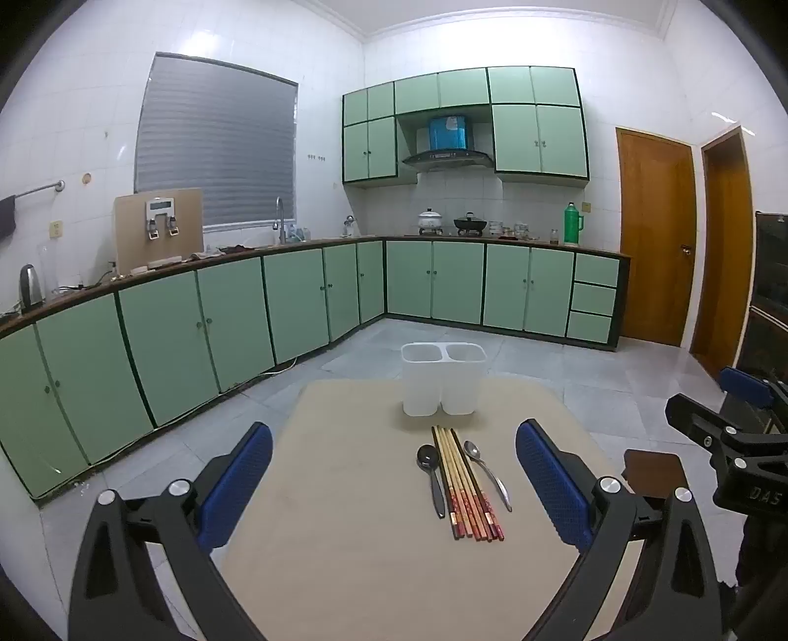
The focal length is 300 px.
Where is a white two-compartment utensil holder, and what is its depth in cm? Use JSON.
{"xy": [442, 378], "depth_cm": 52.2}
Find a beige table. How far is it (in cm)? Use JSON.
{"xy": [345, 543], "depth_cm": 29.8}
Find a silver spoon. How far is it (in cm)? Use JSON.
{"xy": [485, 469], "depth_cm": 41.2}
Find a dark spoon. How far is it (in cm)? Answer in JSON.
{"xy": [430, 469], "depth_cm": 41.8}
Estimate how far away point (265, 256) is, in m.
1.585
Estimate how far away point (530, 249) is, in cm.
207.7
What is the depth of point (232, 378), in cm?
150.7
